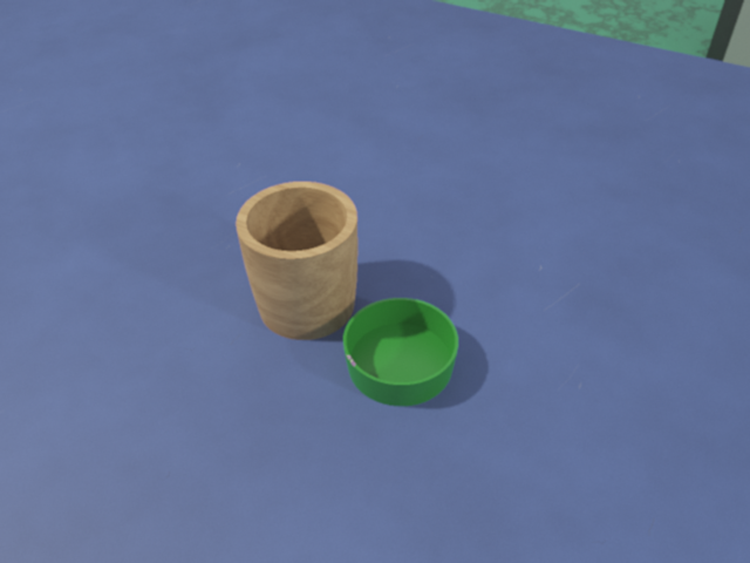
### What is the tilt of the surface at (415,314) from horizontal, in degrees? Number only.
85

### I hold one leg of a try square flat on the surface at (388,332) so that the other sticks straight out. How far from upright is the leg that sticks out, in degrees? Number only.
0

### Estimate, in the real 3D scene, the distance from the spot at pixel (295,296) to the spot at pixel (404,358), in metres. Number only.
0.059

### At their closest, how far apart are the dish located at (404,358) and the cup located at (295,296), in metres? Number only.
0.009

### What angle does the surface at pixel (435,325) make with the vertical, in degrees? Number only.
6

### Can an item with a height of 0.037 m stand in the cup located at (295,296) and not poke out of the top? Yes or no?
Yes.

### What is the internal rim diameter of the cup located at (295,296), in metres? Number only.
0.045

